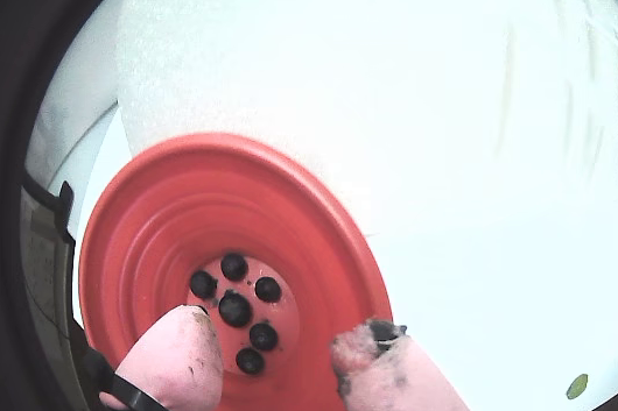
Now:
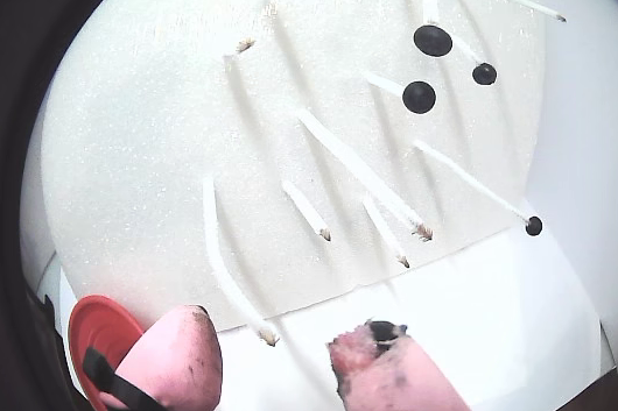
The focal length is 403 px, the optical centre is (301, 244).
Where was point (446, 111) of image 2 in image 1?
out of view
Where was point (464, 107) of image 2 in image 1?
out of view
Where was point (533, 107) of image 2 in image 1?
out of view
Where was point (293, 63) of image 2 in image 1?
out of view
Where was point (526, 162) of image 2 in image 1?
out of view
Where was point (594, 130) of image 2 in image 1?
out of view
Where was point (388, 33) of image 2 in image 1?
out of view
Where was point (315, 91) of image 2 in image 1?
out of view
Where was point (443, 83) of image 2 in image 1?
out of view
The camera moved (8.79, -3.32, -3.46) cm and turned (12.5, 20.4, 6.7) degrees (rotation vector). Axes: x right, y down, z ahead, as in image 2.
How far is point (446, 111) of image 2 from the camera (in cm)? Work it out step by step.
Match in image 1: out of view, so can't triangulate
Estimated depth ≈ 14.1 cm
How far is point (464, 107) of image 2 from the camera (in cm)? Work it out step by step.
Match in image 1: out of view, so can't triangulate
Estimated depth ≈ 14.0 cm
